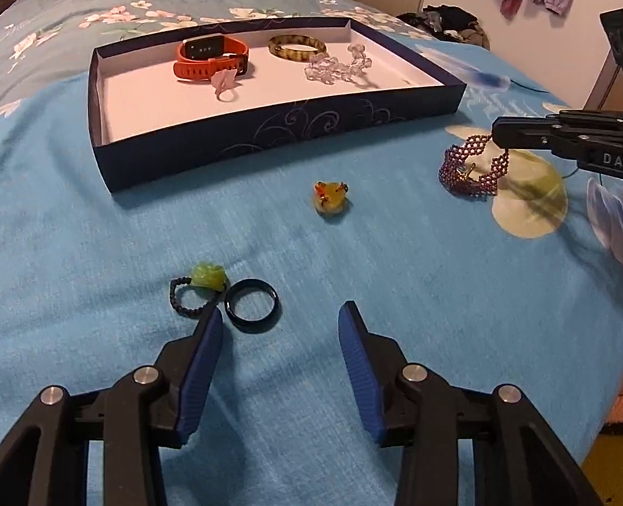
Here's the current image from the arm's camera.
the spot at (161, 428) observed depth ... 6.1cm.
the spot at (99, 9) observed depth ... 52.0cm.
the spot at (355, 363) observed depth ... 9.9cm.
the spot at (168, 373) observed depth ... 7.7cm.
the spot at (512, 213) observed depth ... 20.0cm.
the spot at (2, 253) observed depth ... 12.0cm.
